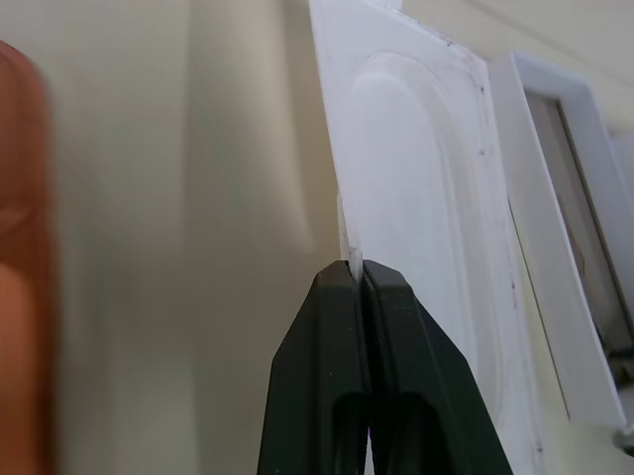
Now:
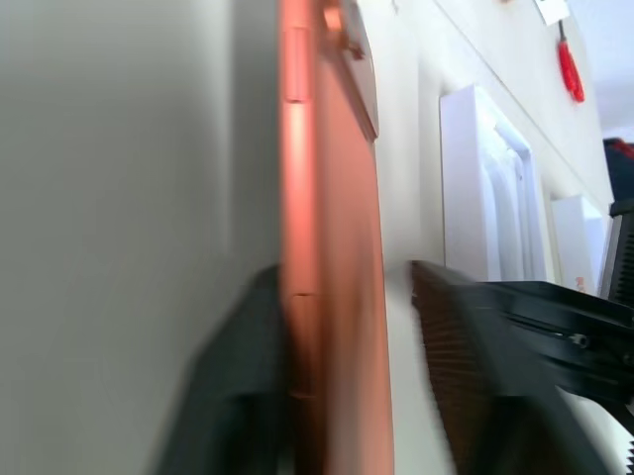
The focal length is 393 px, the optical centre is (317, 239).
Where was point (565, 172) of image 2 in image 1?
[615, 89]
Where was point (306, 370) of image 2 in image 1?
moved
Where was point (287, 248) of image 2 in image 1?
moved
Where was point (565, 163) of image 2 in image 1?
[613, 77]
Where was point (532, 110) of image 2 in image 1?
[547, 26]
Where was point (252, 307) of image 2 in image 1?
on the gripper
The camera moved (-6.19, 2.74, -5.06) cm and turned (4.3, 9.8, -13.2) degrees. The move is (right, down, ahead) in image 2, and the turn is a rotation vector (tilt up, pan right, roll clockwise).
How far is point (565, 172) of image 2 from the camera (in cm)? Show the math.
Same point in image 1: (615, 89)
Lens distortion: small
With the camera's turn undone = (615, 89) rotated by (-4.3, -9.8, 13.2) degrees = (536, 191)
Parallax in x = 536 - 565 = -29 px
Pixels from centre = 536 - 317 = 219 px
Depth = (focal length * move right - pixels from centre * move ahead) / parallax = (393 * (-6.19) - 219 * (-5.06)) / (-29) = (-2432.67 - (-1108.14)) / (-29) = -1324.53 / (-29) = 45.7 cm
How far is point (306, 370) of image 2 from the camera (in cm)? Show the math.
Same point in image 1: it moved, so can't triangulate
Depth by eye: about 6.8 cm
